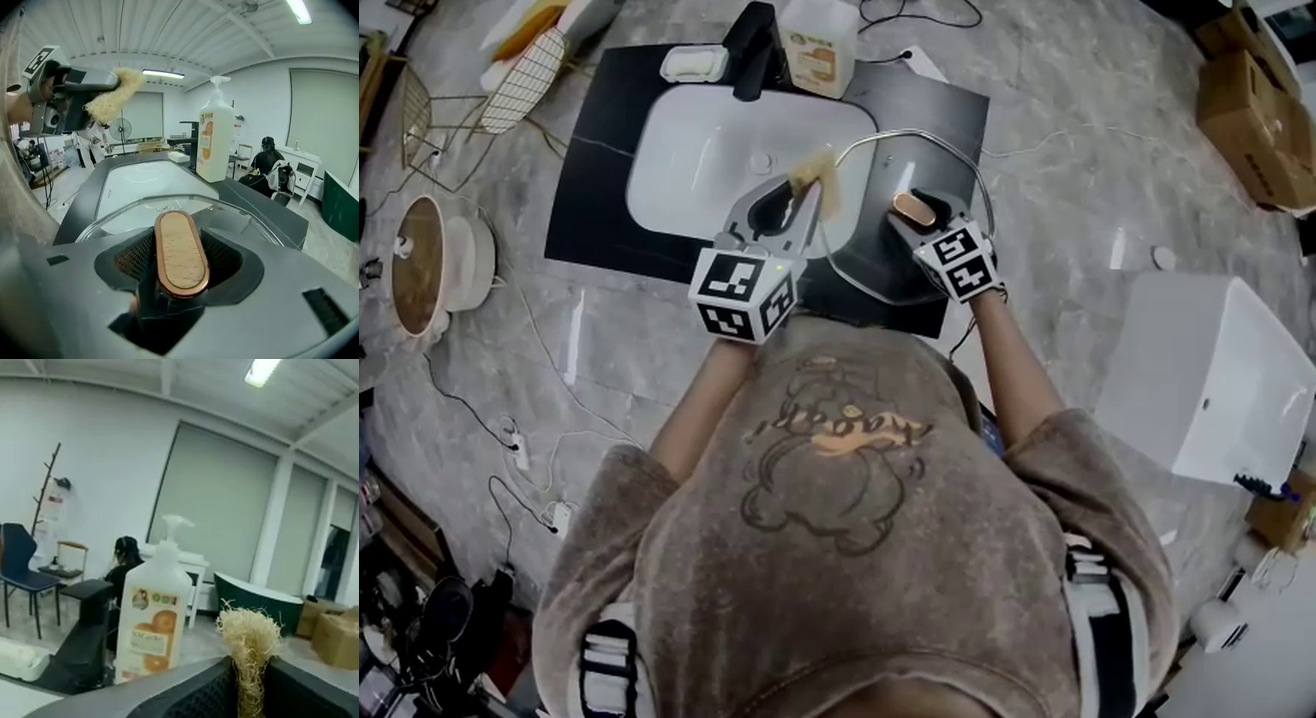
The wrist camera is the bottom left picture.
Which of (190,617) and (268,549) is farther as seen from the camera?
(268,549)

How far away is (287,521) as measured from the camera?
300.7cm

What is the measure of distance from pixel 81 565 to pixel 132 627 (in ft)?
7.642

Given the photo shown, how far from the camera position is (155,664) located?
0.974 ft

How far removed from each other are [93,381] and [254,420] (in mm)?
2270

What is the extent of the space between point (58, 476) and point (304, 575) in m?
3.930

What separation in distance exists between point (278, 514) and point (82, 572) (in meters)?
2.721

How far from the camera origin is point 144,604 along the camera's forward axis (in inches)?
11.77

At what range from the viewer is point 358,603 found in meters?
2.898

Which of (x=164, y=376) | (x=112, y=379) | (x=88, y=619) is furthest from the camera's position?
(x=112, y=379)

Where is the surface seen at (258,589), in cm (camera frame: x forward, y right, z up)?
(246.5, 96.6, -64.6)

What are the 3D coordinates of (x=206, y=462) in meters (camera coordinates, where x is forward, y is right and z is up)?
(3.001, 0.356, 1.107)

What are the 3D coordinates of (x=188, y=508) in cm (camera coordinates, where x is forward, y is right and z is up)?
(299.4, 11.8, 42.0)

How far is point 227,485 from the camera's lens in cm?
301.7

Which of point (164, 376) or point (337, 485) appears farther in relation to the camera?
point (337, 485)

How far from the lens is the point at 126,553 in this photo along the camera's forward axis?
5.462 feet

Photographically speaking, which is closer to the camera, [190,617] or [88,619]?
[88,619]

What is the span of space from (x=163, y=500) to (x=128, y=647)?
276.6cm

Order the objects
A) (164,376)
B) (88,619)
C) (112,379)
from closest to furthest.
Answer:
(88,619), (164,376), (112,379)

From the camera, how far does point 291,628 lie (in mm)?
2294

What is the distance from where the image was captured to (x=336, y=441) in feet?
7.918

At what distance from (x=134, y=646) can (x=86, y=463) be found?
3015 millimetres

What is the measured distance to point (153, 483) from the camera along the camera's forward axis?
9.579 ft
